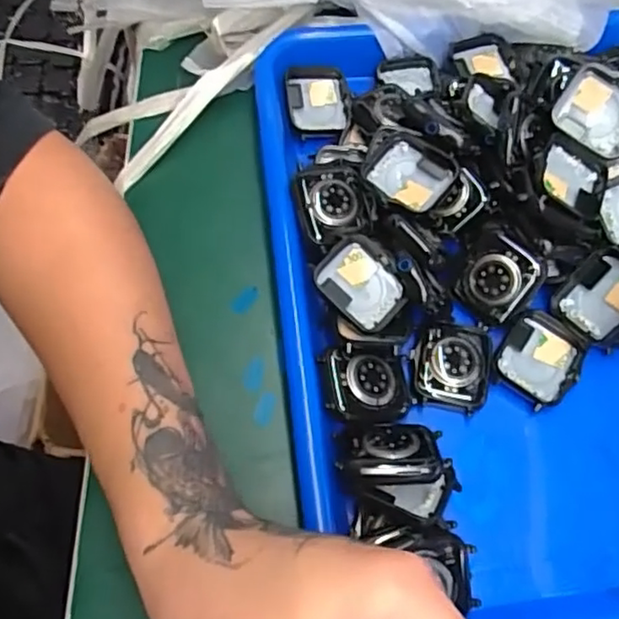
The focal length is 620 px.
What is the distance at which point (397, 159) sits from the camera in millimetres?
326

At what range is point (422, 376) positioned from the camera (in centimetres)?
30.1

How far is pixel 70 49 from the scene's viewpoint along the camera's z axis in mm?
1024

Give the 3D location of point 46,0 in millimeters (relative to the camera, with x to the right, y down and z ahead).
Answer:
(-454, -534, 1078)

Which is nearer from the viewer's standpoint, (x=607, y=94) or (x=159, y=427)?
(x=159, y=427)

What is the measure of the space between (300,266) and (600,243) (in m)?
0.149

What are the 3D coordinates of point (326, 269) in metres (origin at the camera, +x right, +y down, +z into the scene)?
(0.008, -0.019, 0.298)

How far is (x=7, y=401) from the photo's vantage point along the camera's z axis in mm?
897

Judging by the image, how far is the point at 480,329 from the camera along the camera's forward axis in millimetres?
314

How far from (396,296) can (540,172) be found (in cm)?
9.1

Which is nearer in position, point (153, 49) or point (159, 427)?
point (159, 427)

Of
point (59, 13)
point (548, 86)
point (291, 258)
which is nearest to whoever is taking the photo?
point (291, 258)

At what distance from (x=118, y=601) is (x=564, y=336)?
0.797ft

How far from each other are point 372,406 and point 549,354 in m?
0.099

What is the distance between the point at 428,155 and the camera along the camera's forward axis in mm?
324

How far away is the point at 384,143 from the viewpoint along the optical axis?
1.067ft

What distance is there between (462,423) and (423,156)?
0.137 m

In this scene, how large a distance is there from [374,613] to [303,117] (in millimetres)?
277

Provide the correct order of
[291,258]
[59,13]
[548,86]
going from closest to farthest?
[291,258] < [548,86] < [59,13]

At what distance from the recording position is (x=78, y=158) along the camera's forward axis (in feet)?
1.001

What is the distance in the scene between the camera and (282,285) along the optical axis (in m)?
0.300

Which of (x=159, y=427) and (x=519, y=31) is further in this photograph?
(x=519, y=31)

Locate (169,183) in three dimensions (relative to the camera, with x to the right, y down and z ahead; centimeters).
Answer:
(-8.0, -7.2, 35.8)
